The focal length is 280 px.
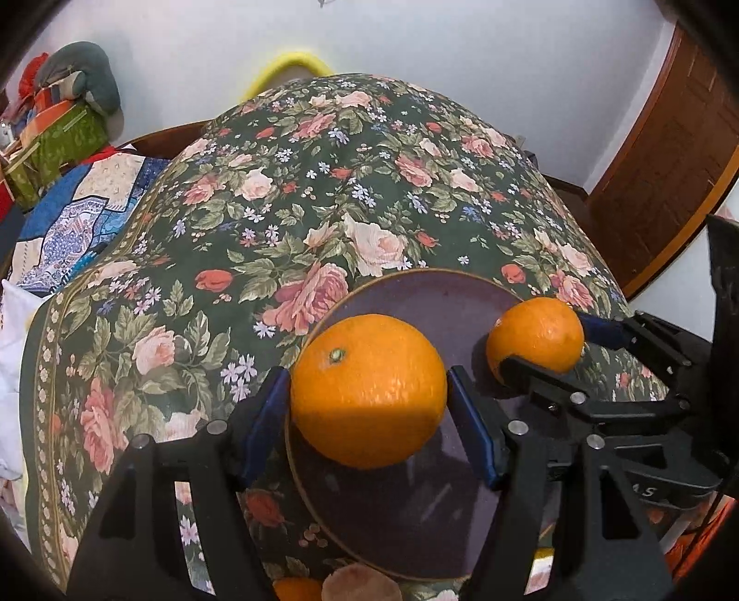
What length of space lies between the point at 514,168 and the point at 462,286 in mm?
321

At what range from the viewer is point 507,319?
145 mm

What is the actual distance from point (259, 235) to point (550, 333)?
9.35 inches

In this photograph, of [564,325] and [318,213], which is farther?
[318,213]

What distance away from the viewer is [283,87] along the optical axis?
40.5 cm

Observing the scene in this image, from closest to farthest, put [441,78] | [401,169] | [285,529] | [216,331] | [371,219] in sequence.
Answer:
[285,529] → [216,331] → [371,219] → [401,169] → [441,78]

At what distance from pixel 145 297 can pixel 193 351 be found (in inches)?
2.52

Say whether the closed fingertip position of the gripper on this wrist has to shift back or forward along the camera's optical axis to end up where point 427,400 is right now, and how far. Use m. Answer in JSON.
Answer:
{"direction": "back", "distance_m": 0.037}

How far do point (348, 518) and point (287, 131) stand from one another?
41.6 cm

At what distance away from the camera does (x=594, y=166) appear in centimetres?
149.7

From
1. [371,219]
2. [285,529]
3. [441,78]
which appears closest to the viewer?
[285,529]

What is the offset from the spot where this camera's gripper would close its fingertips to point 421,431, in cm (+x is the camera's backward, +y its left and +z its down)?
(3.9, -1.8, 1.2)

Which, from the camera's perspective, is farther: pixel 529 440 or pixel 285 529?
pixel 285 529

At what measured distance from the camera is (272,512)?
10.4 cm

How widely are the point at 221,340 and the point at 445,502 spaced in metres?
0.160

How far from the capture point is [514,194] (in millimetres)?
325

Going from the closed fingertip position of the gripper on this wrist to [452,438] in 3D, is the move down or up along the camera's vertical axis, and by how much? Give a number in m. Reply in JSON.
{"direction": "down", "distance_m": 0.046}

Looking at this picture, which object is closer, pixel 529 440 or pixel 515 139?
pixel 529 440

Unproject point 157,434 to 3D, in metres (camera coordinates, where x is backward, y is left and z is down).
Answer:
(-0.104, 0.111, 0.071)

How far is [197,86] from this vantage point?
81.3 cm

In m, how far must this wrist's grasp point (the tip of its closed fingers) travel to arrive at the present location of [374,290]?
0.059

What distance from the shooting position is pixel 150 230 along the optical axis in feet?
0.821

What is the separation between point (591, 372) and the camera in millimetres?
182

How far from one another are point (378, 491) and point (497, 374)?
0.091 meters

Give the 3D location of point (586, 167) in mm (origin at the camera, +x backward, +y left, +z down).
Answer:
(-1511, -1630, -990)

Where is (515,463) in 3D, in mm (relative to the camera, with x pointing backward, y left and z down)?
(-60, -39, 44)

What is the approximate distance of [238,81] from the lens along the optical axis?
86.3 cm
